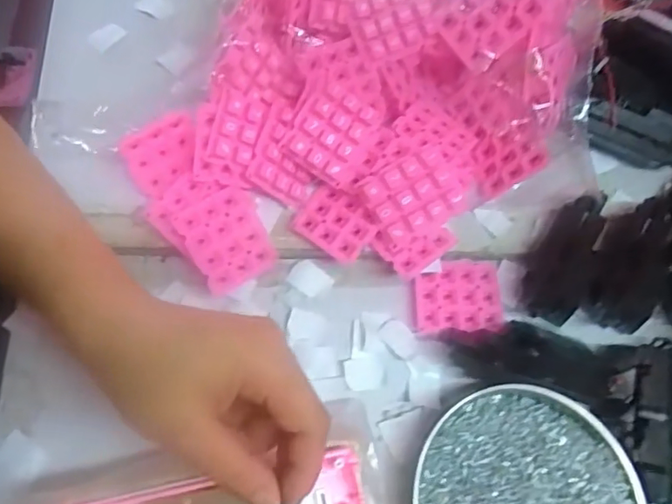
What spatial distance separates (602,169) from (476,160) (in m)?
0.109

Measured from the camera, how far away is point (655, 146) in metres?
0.440

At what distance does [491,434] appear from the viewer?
1.154 ft

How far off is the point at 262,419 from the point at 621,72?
0.392 m

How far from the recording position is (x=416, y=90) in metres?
0.405

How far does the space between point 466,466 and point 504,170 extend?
201 mm

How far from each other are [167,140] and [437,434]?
0.253 metres

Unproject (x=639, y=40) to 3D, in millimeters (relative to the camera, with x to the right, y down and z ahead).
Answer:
(231, -163, 450)

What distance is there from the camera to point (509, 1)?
0.373 m

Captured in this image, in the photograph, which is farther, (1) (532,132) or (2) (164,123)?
(1) (532,132)

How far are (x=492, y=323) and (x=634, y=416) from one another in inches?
3.86

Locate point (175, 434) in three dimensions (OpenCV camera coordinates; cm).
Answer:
(-7.2, 8.1, 24.3)

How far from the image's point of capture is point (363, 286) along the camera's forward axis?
0.382 m

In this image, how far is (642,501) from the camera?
0.350m

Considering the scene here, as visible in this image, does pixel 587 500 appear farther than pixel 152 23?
No

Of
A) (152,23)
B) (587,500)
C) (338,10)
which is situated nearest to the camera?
(587,500)

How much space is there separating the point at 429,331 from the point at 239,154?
0.172 m

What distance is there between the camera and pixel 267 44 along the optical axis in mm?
370

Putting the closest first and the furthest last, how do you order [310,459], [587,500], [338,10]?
1. [310,459]
2. [587,500]
3. [338,10]

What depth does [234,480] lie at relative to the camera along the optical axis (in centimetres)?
24.8

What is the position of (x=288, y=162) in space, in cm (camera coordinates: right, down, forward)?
(-3.2, -6.0, 36.6)

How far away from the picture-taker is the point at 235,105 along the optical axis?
34.9cm

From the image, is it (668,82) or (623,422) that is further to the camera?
(668,82)
